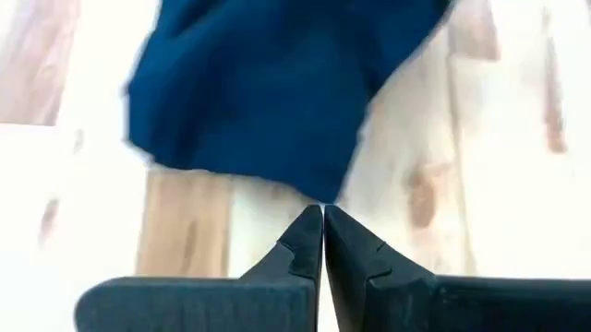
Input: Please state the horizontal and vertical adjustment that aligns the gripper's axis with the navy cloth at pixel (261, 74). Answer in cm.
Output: 2.9 cm left / 4.9 cm up
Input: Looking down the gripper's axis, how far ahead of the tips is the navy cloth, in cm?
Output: 6.3 cm
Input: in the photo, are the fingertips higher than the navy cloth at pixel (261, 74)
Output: no
